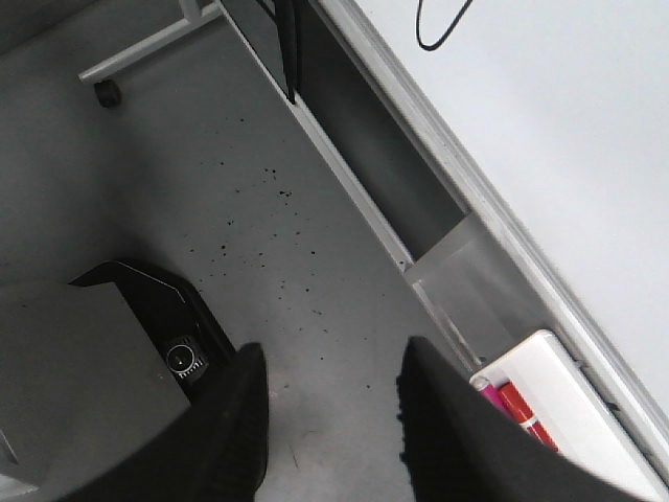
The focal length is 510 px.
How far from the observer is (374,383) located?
1.045 meters

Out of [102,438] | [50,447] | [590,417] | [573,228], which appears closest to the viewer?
[573,228]

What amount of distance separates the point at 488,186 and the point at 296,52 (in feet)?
1.298

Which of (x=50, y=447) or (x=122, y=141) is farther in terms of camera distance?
(x=122, y=141)

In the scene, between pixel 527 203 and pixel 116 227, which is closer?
pixel 527 203

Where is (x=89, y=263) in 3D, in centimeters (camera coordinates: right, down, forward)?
(-52.0, 4.8, 107.5)

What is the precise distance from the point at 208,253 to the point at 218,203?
0.112 metres

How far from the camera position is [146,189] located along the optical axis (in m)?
1.114

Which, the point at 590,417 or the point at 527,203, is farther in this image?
the point at 590,417

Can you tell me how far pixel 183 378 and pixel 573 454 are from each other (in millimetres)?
648

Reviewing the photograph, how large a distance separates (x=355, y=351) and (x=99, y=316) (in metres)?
0.493

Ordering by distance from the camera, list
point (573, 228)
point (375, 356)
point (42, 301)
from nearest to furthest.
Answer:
point (573, 228) < point (42, 301) < point (375, 356)

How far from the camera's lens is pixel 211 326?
3.284 ft

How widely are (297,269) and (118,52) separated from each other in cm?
65.3

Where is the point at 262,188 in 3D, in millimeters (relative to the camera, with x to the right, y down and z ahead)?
(-166, -112, 1123)

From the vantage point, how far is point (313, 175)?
1.135m

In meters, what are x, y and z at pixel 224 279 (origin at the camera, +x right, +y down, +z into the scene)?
(-0.240, 0.084, 1.076)

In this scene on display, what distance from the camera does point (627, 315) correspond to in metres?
0.271

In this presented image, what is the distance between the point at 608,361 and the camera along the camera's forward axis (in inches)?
11.34

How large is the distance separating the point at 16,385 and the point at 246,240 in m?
0.569

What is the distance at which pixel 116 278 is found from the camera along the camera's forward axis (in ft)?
3.115

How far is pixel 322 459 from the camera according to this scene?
1010mm

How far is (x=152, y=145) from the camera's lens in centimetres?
113.5
